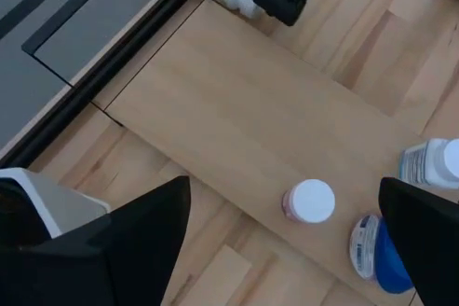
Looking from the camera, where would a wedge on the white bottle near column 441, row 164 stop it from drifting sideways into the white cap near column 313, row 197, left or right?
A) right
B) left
B) left
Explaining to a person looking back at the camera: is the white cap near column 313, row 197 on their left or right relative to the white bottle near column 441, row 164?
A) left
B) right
B) right
